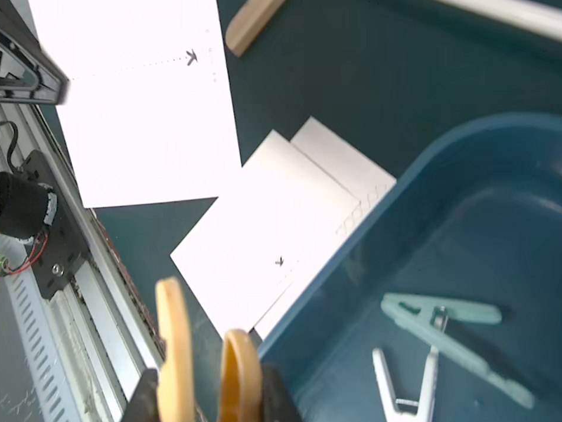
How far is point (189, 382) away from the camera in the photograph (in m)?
0.08

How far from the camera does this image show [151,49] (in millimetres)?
211

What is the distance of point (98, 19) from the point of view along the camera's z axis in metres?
0.20

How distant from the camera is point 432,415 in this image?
25.5 centimetres

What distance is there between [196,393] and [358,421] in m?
0.12

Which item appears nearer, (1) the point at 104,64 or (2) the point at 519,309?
(1) the point at 104,64

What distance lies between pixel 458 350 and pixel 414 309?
29 millimetres

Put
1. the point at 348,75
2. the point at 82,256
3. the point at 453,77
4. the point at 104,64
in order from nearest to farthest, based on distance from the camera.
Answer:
the point at 104,64, the point at 453,77, the point at 348,75, the point at 82,256

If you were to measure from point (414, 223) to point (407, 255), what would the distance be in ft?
0.08

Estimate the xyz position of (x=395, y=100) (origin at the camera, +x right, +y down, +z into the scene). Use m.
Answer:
(0.085, -0.081, 0.324)

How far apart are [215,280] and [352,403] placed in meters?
0.13

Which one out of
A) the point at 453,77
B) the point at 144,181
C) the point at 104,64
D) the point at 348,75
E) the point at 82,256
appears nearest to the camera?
the point at 104,64

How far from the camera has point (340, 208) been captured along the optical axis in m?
0.31

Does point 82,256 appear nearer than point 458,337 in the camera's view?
No

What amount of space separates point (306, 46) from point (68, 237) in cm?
30.6

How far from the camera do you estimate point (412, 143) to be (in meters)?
0.31

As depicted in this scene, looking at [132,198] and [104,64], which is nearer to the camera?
[104,64]

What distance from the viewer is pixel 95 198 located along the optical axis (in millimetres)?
246

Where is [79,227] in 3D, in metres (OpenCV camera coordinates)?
(-0.221, 0.017, 0.409)

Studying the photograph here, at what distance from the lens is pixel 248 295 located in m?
0.32

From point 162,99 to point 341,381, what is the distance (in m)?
0.20

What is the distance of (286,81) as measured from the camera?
36.8 cm

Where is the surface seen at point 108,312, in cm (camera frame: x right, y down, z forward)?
(-16.3, 8.9, 36.1)
